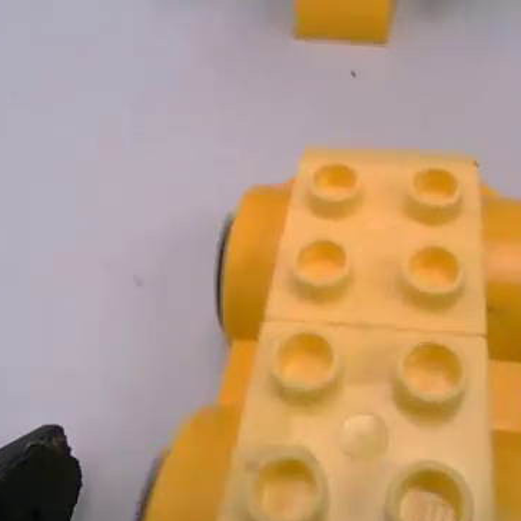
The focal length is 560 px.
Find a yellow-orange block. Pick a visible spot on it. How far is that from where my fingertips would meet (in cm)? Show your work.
Where the fingertips would meet: at (342, 460), depth ≈ 9.5 cm
Yellow-orange block: at (380, 245), depth ≈ 8.9 cm
Ahead = object depth - fingertip depth = 8.9 - 9.5 = -0.6 cm
Right of the fingertips ≈ 0.6 cm
Down from the fingertips ≈ -3.6 cm
Total distance = sqrt(ahead^2 + right^2 + down^2) = sqrt((-0.6)^2 + 0.6^2 + (-3.6)^2) = 3.7 cm
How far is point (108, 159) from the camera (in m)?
0.161
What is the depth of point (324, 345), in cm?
7.7
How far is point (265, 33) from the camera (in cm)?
19.9
